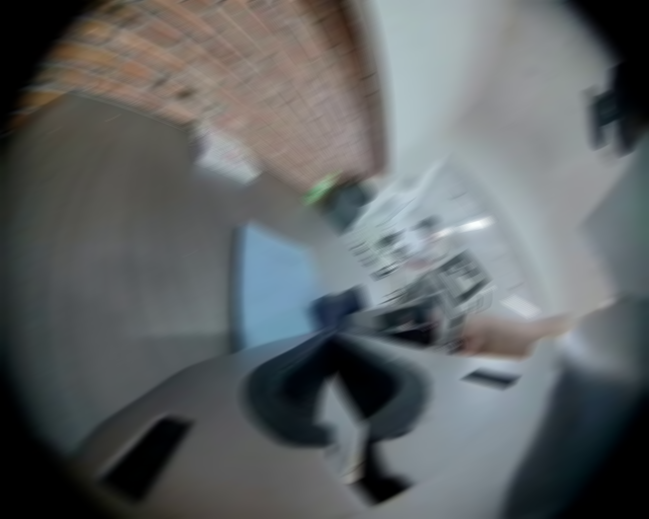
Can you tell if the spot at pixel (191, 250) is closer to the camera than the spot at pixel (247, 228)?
yes
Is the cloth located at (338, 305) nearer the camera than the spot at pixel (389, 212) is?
yes
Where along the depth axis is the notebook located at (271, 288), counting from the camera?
190 millimetres
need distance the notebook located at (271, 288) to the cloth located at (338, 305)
92 millimetres
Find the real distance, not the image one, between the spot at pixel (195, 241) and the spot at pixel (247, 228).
91 millimetres
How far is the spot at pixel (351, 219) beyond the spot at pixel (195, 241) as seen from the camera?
1300 millimetres
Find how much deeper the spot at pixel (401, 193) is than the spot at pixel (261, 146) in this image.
1472 millimetres
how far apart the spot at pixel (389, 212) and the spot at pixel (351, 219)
1361 millimetres
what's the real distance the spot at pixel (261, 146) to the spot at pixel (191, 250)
624 millimetres
